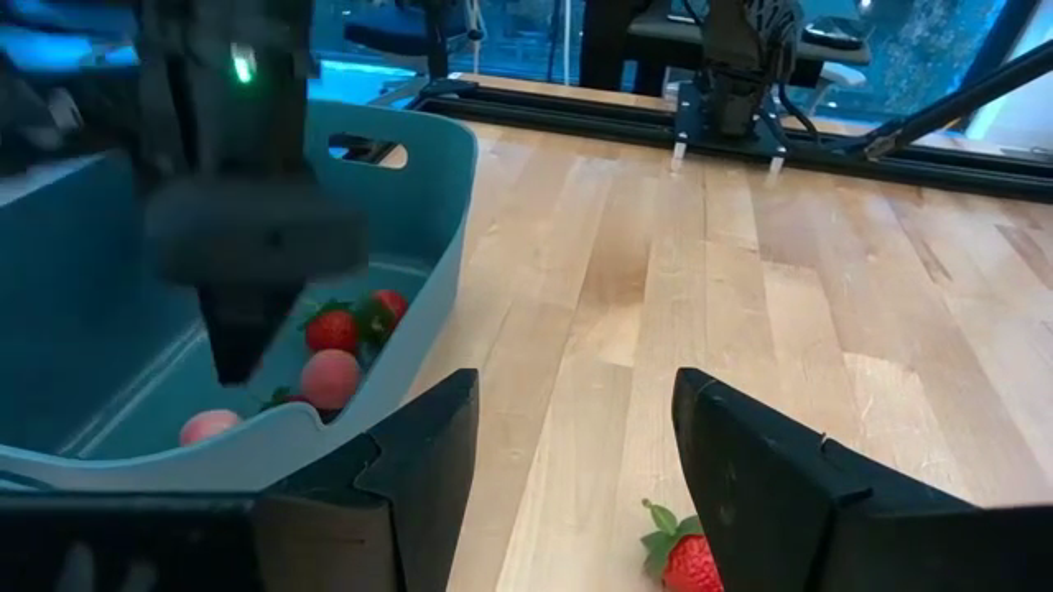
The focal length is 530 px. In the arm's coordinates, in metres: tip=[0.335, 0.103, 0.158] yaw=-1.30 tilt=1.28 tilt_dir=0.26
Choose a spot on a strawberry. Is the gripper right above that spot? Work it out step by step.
Strawberry: at (331, 328)
Going straight down, the gripper lands: below the picture
Error right in the picture ~ -0.126 m
Error up in the picture ~ 0.171 m
Picture right, in the arm's axes = (cos(yaw), sin(yaw)) = (cos(-1.30), sin(-1.30)) = (0.267, -0.964)
Picture up, in the arm's axes = (-sin(yaw), cos(yaw)) = (0.964, 0.267)
Move = error right * picture right + error up * picture up = -0.126 * (0.267, -0.964) + 0.171 * (0.964, 0.267) = (0.131, 0.167) m
Goal = tip + move = (0.335, 0.103) + (0.131, 0.167) = (0.466, 0.270) m
Distance to move = sqrt(0.131**2 + 0.167**2) = 0.212 m
Lined up (within 0.02 m)? 0.212 >= 0.02, so no
